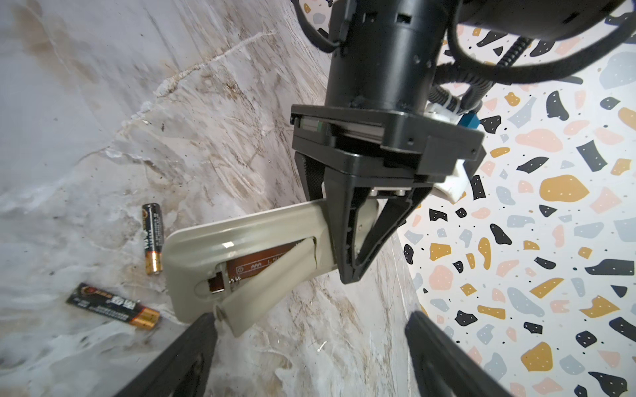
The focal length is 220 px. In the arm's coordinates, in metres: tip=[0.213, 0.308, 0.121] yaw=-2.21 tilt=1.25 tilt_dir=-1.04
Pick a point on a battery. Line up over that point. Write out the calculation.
Battery: at (151, 211)
Spot straight below the gripper: (247, 331)
Offset right in the picture: about -0.051 m
Offset up in the picture: about 0.065 m
Picture right, in the arm's axes = (cos(yaw), sin(yaw)) = (cos(-2.21), sin(-2.21)) = (-0.597, -0.803)
Picture up, in the arm's axes = (-sin(yaw), cos(yaw)) = (0.803, -0.597)
Move = offset right * picture right + offset up * picture up = -0.051 * (-0.597, -0.803) + 0.065 * (0.803, -0.597) = (0.083, 0.002) m
Goal = tip + move = (0.213, 0.308) + (0.083, 0.002) = (0.296, 0.310) m
Length of the move = sqrt(0.083^2 + 0.002^2) = 0.083 m
Lined up to begin with (within 0.02 m)? 0.083 >= 0.02, so no
